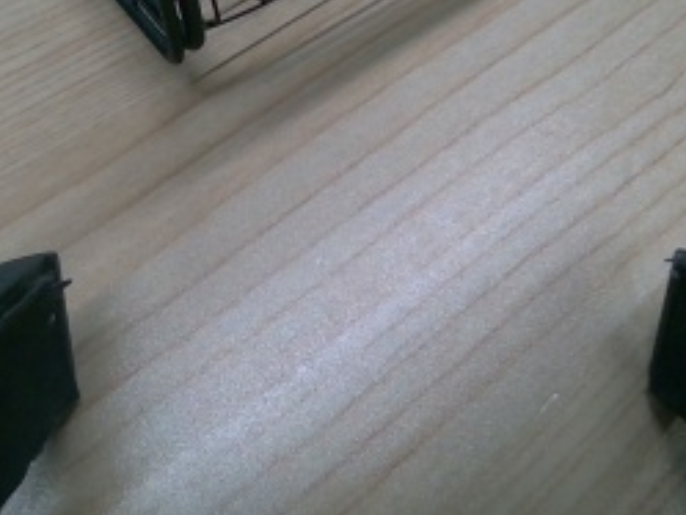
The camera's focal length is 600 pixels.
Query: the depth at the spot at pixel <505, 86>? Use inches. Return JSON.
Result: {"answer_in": 4.8}
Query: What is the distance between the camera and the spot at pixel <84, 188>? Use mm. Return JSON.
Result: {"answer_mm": 109}
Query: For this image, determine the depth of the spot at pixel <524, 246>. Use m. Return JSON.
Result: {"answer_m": 0.109}
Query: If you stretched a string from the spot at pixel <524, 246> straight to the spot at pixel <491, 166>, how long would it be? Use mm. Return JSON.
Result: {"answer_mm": 17}
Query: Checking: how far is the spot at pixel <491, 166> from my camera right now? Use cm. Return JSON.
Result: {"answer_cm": 11.5}
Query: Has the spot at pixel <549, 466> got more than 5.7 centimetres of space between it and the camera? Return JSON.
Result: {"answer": true}
